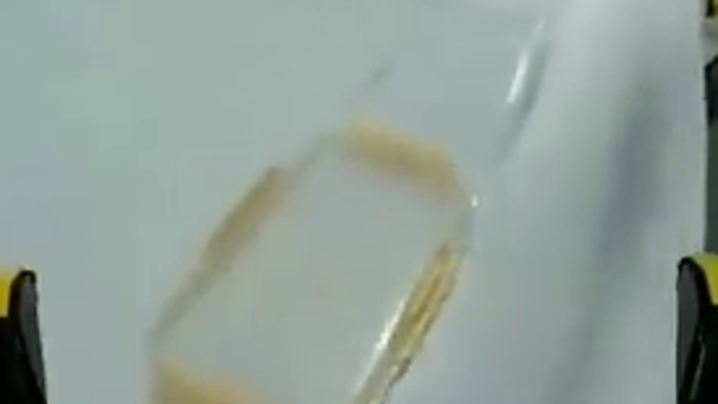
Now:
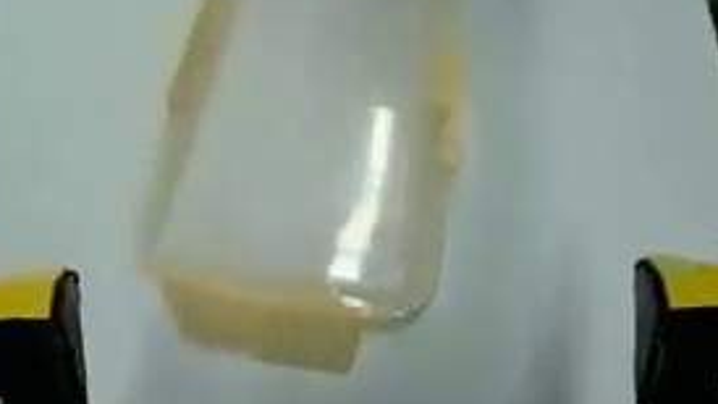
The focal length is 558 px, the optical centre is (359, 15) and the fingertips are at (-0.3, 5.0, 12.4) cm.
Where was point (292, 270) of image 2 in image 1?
[258, 391]
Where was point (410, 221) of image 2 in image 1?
[360, 391]
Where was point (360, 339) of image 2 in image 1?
out of view
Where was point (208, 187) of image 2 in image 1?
[213, 322]
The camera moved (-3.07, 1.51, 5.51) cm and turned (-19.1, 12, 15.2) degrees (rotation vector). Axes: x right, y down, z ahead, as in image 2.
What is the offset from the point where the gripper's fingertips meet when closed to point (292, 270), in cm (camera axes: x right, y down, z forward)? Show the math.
Same point in image 1: (258, 391)
Lens distortion: too large to triangulate
Depth ≈ 18.1 cm
Right of the camera ≈ -2.3 cm
Down from the camera ≈ 9.0 cm
Offset = (right, down, depth) − fingertips = (-2.3, 9.0, 18.1) − (-0.3, 5.0, 12.4) = (-2.0, 4.0, 5.7) cm
Would closing now pinch that exact spot? no
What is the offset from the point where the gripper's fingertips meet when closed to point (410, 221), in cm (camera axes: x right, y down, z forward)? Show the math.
Same point in image 1: (360, 391)
Lens distortion: too large to triangulate
Depth ≈ 19.4 cm
Right of the camera ≈ 1.9 cm
Down from the camera ≈ 7.6 cm
Offset = (right, down, depth) − fingertips = (1.9, 7.6, 19.4) − (-0.3, 5.0, 12.4) = (2.2, 2.6, 7.0) cm
Would closing now pinch that exact spot? no
